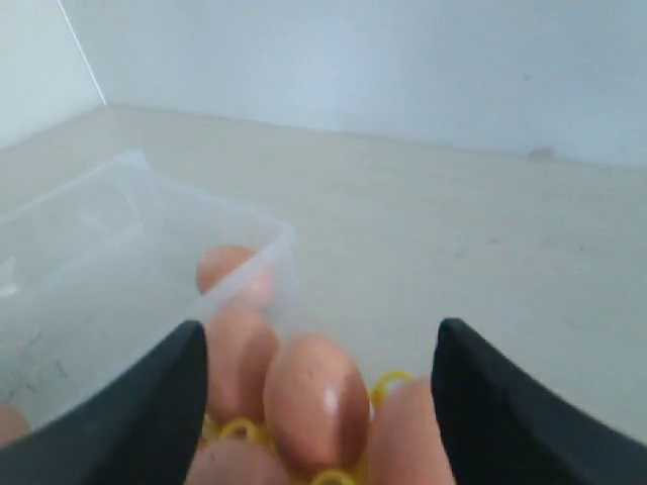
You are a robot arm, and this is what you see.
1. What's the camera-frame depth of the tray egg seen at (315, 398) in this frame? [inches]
About 7.5in.
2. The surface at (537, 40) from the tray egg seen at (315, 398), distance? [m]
The distance is about 0.317m.
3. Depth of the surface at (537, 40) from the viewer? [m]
Maybe 0.374m.
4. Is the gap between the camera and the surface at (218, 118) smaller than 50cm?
no
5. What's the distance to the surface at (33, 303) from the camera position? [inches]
That's 15.8in.
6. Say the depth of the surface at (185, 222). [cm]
Depth: 43.1cm.
